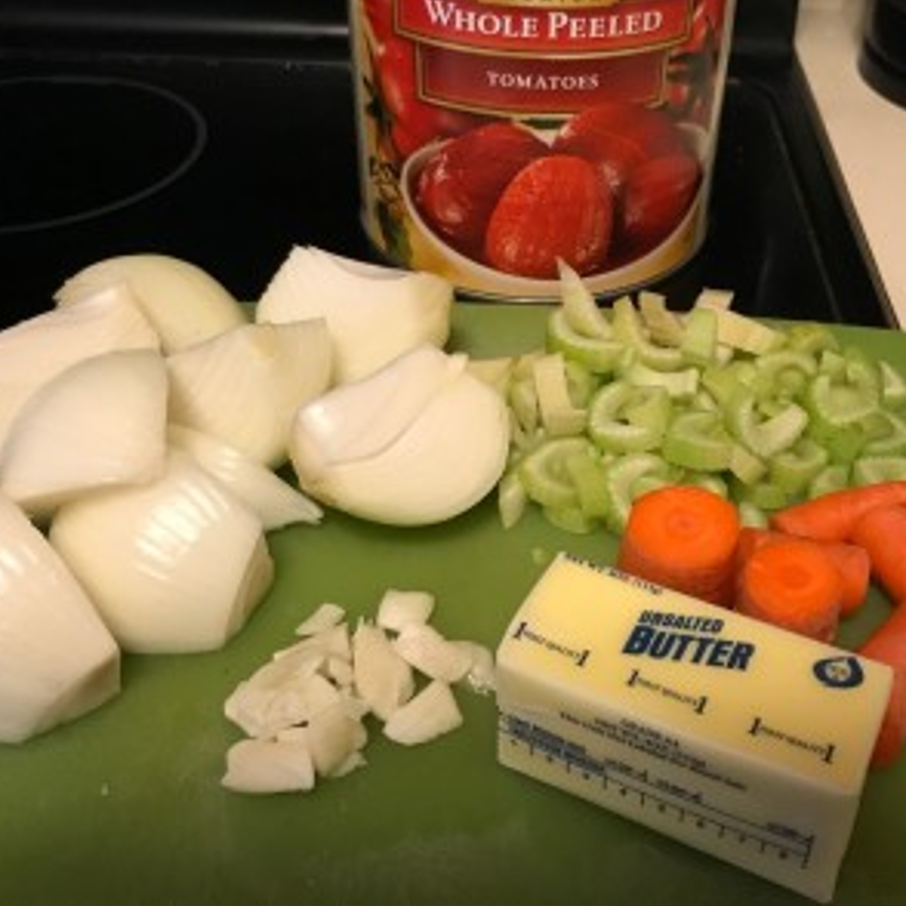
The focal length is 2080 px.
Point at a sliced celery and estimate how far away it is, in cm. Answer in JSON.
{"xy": [697, 414], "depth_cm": 56.7}
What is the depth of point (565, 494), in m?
0.54
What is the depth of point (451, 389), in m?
0.54
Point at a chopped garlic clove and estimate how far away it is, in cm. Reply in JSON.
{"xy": [380, 670], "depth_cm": 50.0}
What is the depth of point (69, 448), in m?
0.50
